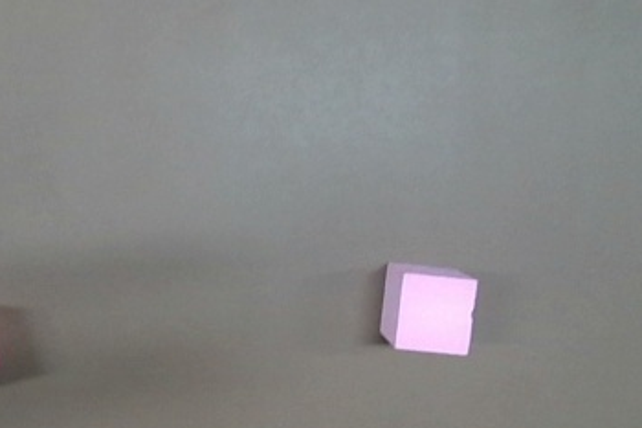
Which way should the pale pink block located at (428, 304) slide to reach the nearer side edge of the photo, left or right?
Right
If the pale pink block located at (428, 304) were pushed sideways toward the image's nearest edge, would it go left or right?
Right
